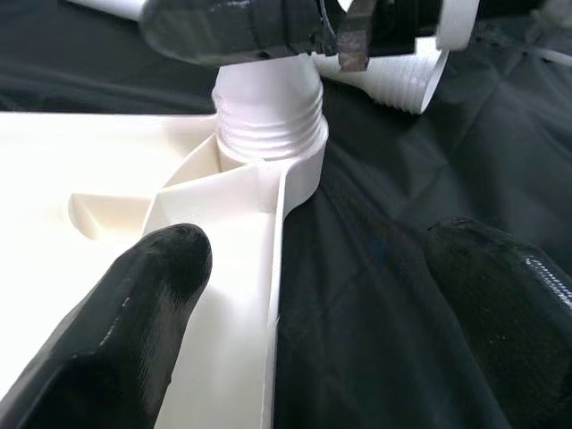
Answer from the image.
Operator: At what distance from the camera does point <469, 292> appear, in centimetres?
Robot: approximately 8.1 cm
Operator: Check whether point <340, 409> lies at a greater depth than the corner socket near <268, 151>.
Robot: no
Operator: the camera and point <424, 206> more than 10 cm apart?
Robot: yes
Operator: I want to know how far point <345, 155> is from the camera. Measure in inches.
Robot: approximately 11.1 in
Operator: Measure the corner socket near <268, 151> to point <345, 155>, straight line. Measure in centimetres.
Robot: approximately 10.6 cm
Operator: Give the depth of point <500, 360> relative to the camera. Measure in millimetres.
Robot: approximately 70 mm
